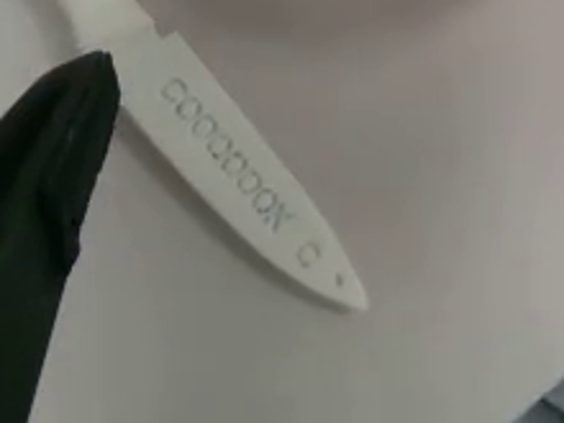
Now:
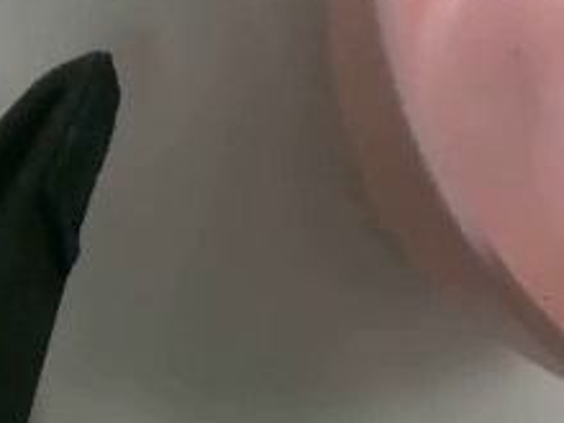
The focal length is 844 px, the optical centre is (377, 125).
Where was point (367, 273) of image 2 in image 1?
out of view
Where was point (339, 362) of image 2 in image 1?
out of view
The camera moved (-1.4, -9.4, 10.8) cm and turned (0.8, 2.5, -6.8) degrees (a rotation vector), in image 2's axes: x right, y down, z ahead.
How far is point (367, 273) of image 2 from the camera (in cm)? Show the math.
Same point in image 1: out of view, so can't triangulate
Estimated depth ≈ 19.1 cm
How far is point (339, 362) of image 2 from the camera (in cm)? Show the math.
Same point in image 1: out of view, so can't triangulate
Estimated depth ≈ 18.3 cm
